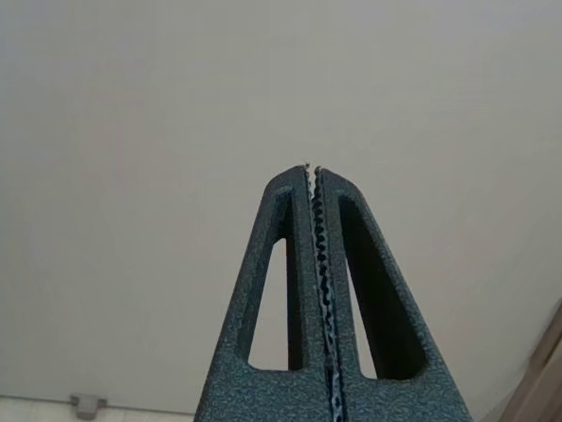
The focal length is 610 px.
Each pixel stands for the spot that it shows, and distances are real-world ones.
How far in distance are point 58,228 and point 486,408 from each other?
62.6 centimetres

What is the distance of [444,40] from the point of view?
527 millimetres

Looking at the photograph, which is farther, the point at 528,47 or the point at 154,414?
the point at 154,414

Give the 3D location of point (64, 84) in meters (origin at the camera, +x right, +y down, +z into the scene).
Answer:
(-0.209, -0.121, 0.564)

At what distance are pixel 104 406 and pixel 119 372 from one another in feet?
0.30

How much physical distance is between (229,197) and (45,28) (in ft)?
0.80

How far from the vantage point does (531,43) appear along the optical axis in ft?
1.72

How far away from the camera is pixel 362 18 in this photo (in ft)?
1.70

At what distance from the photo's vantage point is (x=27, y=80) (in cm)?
56.2

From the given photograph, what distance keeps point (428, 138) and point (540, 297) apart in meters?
0.26

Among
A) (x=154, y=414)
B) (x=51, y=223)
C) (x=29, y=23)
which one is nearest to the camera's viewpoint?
(x=29, y=23)

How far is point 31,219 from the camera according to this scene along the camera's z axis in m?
0.66

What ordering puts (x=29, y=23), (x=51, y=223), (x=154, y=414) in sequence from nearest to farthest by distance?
(x=29, y=23)
(x=51, y=223)
(x=154, y=414)

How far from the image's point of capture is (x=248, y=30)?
529mm

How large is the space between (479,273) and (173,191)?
355mm

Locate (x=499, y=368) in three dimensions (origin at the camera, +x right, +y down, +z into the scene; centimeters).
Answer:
(28.4, 20.6, 78.7)

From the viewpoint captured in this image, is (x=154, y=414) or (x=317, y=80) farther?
(x=154, y=414)

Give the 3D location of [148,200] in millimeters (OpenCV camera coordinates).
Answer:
(-145, -10, 643)

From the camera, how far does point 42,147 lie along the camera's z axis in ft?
1.99

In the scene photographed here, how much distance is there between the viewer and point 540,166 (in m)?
0.60

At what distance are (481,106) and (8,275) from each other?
57.3 cm

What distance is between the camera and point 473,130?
1.898ft

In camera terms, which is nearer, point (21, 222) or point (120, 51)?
point (120, 51)
